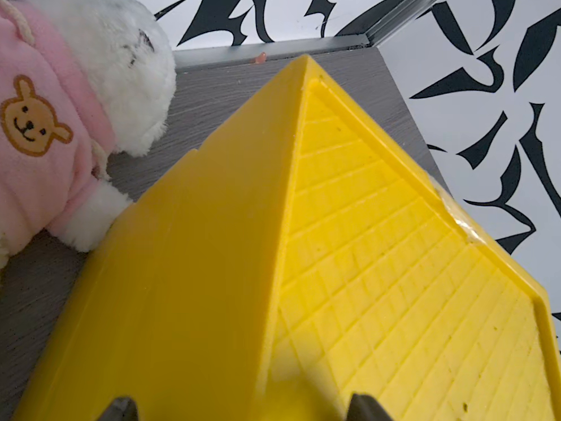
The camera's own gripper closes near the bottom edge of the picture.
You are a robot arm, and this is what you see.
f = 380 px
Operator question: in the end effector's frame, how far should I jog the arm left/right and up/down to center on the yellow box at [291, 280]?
1.5 cm to the right, 2.4 cm up

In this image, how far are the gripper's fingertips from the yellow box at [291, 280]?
~3.6 cm

